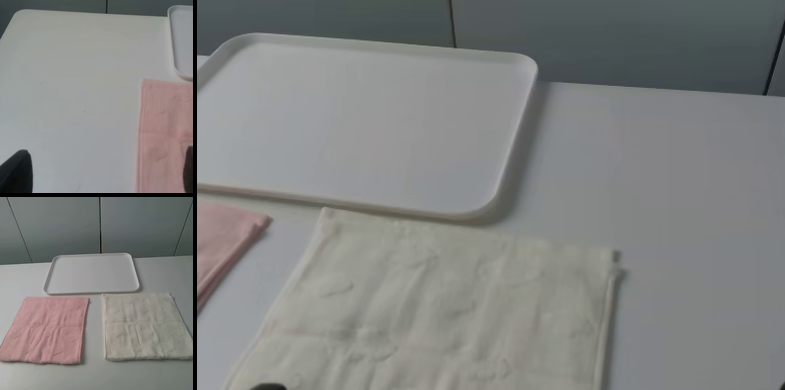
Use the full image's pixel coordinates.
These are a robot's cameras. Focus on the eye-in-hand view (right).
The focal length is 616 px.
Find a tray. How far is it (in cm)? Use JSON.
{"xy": [357, 122], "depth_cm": 64.3}
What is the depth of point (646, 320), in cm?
46.3
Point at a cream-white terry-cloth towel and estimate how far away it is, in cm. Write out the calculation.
Pixel: (450, 344)
Edges: (257, 338), (601, 387)
Size in pixels = √((601 - 257)² + (387 - 338)²) = 347 px
Real size ≈ 25.6 cm
Depth = focal length × real size / size in pixels = 616 × 25.6 / 347 = 45.4 cm
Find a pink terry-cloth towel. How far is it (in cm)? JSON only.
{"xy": [211, 247], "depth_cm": 52.6}
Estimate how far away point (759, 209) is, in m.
0.54
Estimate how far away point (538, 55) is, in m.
0.79
